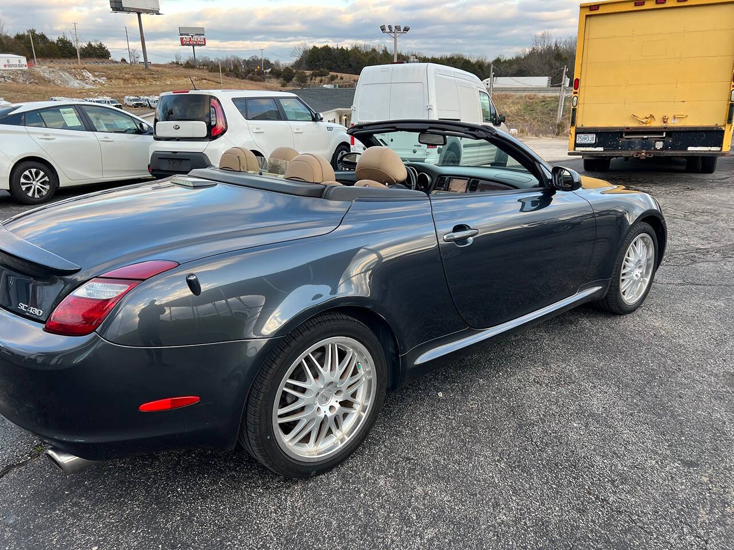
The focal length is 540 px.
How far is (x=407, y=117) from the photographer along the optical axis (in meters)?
8.46

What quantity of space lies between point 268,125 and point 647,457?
8104mm

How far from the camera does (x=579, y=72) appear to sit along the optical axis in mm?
10086

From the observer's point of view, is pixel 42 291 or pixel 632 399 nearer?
pixel 42 291

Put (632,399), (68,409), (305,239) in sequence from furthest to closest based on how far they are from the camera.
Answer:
(632,399) → (305,239) → (68,409)

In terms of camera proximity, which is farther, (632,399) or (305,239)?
(632,399)

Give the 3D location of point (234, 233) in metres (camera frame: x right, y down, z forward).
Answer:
(-0.52, -0.16, 2.11)

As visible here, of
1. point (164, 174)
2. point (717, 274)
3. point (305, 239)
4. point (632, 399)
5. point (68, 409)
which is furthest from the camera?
point (164, 174)

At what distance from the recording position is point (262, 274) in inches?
77.3

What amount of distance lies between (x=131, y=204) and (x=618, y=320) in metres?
3.32

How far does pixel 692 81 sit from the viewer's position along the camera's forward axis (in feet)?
30.0

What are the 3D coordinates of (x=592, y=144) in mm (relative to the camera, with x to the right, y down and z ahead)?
(4238, -2461, 10141)

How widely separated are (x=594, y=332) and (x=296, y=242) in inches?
98.7

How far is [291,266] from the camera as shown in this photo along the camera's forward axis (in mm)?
2035

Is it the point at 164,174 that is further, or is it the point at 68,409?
the point at 164,174

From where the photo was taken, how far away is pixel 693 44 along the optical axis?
8977mm

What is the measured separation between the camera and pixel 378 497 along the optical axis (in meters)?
2.17

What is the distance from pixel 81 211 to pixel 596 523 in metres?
2.50

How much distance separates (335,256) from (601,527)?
143 centimetres

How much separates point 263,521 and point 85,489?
30.5 inches

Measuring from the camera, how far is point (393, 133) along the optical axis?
368cm

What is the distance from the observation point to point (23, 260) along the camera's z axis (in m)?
1.99

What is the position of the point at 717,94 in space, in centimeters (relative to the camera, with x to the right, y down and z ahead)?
(585, -301, 901)
